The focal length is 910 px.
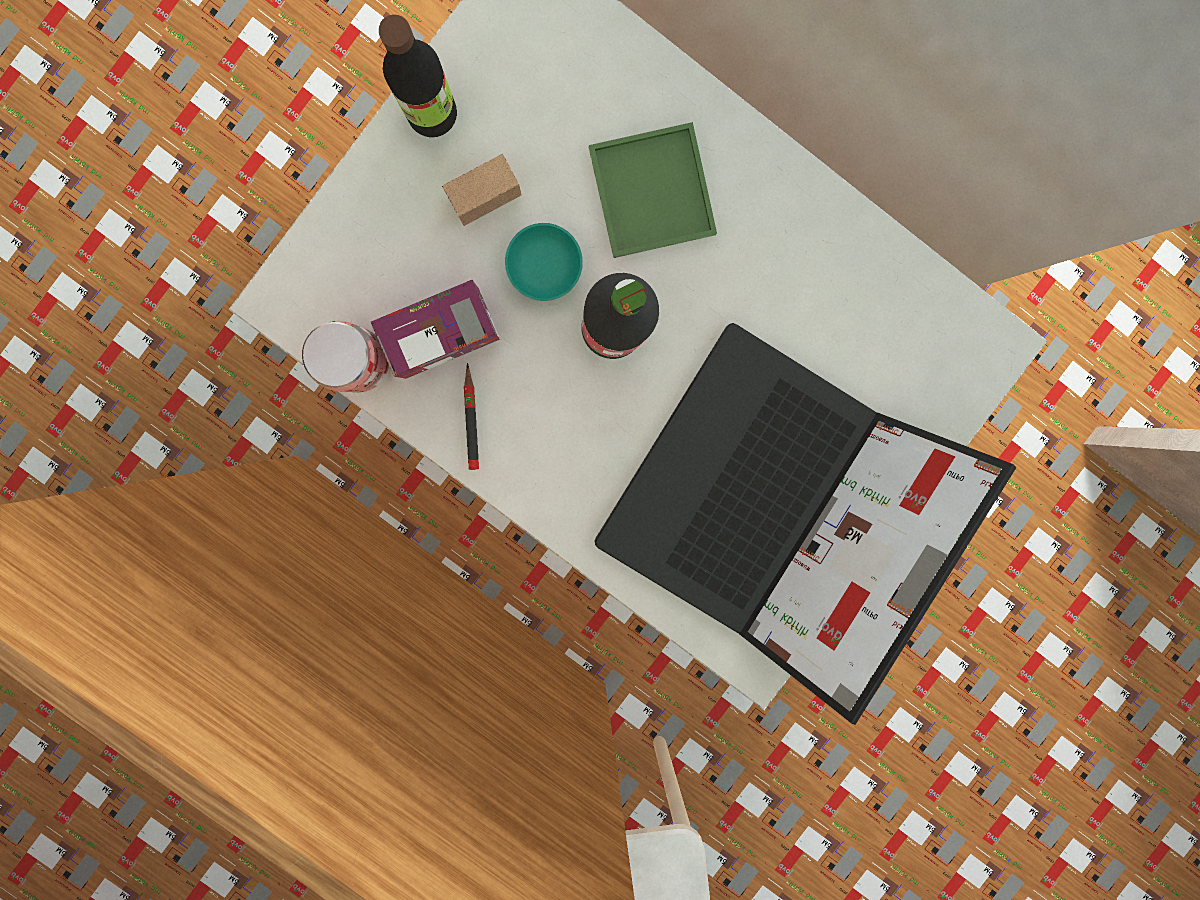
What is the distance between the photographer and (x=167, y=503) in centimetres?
123.3

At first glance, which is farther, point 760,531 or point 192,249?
point 192,249

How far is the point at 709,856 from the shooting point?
6.637ft

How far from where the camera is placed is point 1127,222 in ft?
3.593

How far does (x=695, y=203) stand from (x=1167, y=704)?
5.703ft

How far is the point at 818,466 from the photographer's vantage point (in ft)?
3.614

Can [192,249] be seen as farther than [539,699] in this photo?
Yes

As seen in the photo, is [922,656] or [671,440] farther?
[922,656]

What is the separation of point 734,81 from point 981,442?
3.295ft

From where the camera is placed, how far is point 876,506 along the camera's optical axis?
1.043 meters

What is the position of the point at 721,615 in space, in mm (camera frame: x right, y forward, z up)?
(148, 1106, -202)

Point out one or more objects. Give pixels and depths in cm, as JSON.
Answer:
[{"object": "box", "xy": [435, 330], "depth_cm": 101.5}, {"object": "tray", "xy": [652, 190], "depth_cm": 109.0}]

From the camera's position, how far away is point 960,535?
95.1 centimetres

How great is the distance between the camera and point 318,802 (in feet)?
2.764

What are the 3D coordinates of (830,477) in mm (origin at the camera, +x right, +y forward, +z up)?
(281, 1104, -33)

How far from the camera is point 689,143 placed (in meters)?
1.089

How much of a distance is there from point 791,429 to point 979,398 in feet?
0.787

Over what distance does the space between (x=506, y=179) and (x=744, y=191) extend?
288 mm
